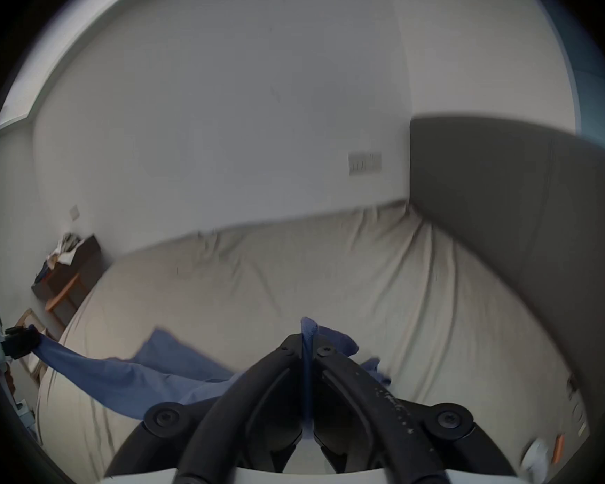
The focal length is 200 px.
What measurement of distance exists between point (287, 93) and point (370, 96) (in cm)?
41.4

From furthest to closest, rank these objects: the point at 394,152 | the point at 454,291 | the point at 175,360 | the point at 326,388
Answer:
the point at 394,152 → the point at 454,291 → the point at 175,360 → the point at 326,388

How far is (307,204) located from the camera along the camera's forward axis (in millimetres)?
1036

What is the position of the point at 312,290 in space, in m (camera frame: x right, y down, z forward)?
(0.033, 0.172, 0.690)

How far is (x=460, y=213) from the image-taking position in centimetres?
57.0

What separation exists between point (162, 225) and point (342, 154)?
3.751 feet

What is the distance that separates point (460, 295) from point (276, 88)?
1.183 meters

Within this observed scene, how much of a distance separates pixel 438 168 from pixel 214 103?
108.7 centimetres

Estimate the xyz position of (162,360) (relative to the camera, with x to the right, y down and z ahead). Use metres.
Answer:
(-0.419, 0.339, 0.417)

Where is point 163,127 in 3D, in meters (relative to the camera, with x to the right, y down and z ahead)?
(-0.768, -0.632, 0.801)

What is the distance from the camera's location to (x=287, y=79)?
2.454ft

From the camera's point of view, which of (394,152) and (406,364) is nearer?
(406,364)

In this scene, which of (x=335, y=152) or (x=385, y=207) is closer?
(x=335, y=152)

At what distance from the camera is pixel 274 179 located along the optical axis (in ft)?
3.190

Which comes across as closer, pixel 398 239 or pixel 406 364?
pixel 406 364

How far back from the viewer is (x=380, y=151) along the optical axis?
35.66 inches

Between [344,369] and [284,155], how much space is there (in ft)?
3.225

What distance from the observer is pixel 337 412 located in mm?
62

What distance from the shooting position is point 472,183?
0.483 meters

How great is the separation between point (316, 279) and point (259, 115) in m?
0.807

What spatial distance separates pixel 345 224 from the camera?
1083 millimetres

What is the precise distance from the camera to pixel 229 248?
42.03 inches

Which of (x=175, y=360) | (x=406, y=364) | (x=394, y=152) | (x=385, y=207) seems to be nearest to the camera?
(x=406, y=364)
